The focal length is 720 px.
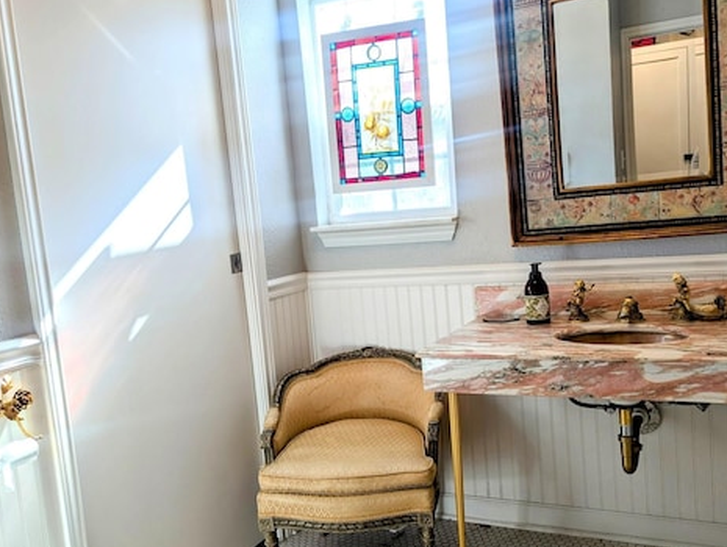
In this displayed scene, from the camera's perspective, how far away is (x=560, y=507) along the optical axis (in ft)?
8.61

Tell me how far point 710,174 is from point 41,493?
218 cm

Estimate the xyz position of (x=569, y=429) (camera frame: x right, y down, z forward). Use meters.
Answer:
(0.75, 0.57, 2.57)

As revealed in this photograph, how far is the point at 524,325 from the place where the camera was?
2.34 m

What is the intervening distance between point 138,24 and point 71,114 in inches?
17.0

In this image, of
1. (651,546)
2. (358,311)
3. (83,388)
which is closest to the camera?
(83,388)

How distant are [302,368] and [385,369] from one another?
0.41 m

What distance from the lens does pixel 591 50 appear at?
2.37m

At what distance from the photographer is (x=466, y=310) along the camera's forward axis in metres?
2.70

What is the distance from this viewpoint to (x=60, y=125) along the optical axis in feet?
6.75

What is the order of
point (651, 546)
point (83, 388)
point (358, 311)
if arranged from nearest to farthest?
point (83, 388), point (651, 546), point (358, 311)

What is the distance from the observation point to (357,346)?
2.95 metres

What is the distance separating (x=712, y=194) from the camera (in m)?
2.24

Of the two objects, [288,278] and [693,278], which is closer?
[693,278]

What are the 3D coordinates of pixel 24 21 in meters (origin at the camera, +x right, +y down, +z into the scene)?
(-0.90, -0.67, 1.96)

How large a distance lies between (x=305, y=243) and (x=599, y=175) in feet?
3.99

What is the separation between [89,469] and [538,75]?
1902 millimetres

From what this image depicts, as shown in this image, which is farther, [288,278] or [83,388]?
[288,278]

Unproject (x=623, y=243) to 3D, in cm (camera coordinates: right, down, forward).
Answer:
(88, -10, 241)

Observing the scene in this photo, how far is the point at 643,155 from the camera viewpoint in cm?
233

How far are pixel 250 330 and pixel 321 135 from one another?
86 centimetres

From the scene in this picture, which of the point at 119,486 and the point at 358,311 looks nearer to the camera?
the point at 119,486

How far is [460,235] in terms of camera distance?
8.83 feet
